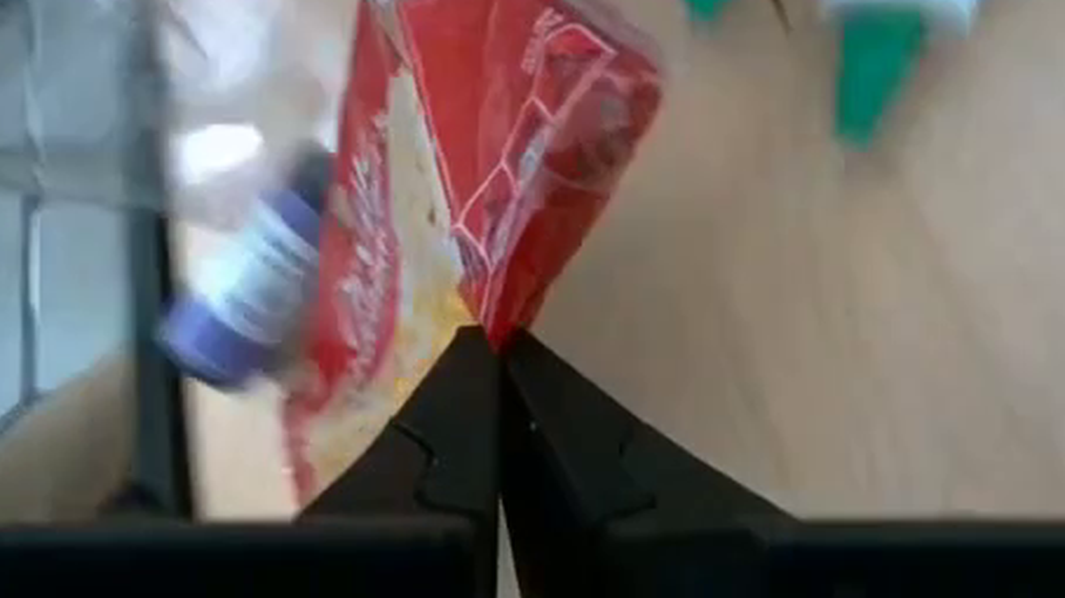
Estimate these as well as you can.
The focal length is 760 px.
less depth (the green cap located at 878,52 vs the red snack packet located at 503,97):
red snack packet
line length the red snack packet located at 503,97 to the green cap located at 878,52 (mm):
92
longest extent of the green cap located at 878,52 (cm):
2.3
